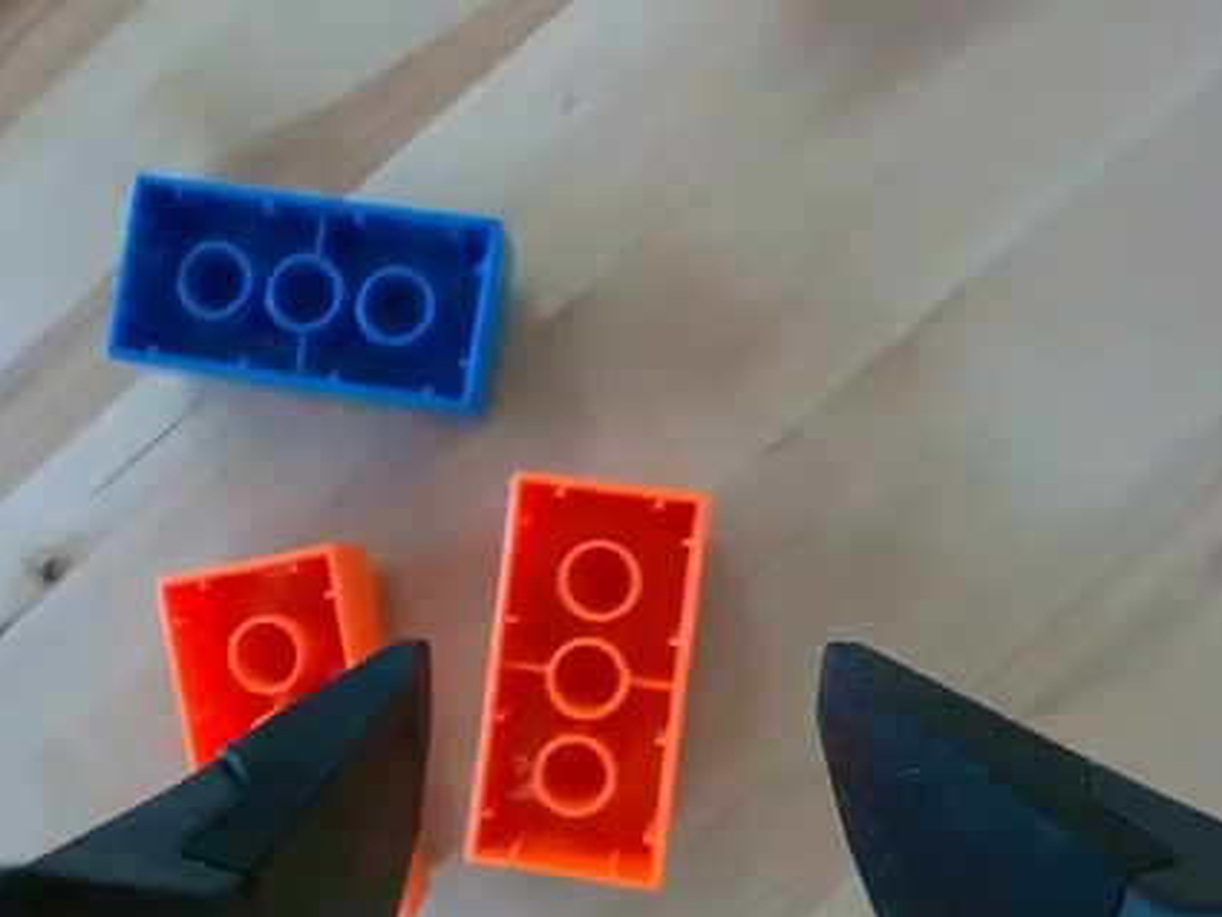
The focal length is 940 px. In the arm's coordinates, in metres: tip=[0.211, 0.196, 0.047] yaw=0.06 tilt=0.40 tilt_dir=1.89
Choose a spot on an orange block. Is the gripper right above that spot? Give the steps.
Orange block: at (603, 537)
Where the gripper would land: (648, 659)
Offset right in the picture ≈ -0.007 m
Offset up in the picture ≈ 0.018 m
Picture right, in the arm's axes = (cos(yaw), sin(yaw)) = (cos(0.06), sin(0.06)) = (0.998, 0.060)
Picture up, in the arm's axes = (-sin(yaw), cos(yaw)) = (-0.060, 0.998)
Move = offset right × picture right + offset up × picture up = -0.007 × (0.998, 0.060) + 0.018 × (-0.060, 0.998) = (-0.008, 0.018) m
Goal = tip + move = (0.211, 0.196) + (-0.008, 0.018) = (0.203, 0.214) m
Distance to move = √((-0.008)² + 0.018²) = 0.01970 m
Lined up (within 0.02 m)? 0.01970 < 0.02, so yes
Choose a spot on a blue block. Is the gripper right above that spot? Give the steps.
Blue block: at (292, 289)
Where the gripper would land: (648, 659)
Offset right in the picture ≈ -0.059 m
Offset up in the picture ≈ 0.061 m
Picture right, in the arm's axes = (cos(yaw), sin(yaw)) = (cos(0.06), sin(0.06)) = (0.998, 0.060)
Picture up, in the arm's axes = (-sin(yaw), cos(yaw)) = (-0.060, 0.998)
Move = offset right × picture right + offset up × picture up = -0.059 × (0.998, 0.060) + 0.061 × (-0.060, 0.998) = (-0.063, 0.057) m
Goal = tip + move = (0.211, 0.196) + (-0.063, 0.057) = (0.148, 0.253) m
Distance to move = √((-0.063)² + 0.057²) = 0.085 m
Lined up (within 0.02 m)? 0.085 ≥ 0.02, so no
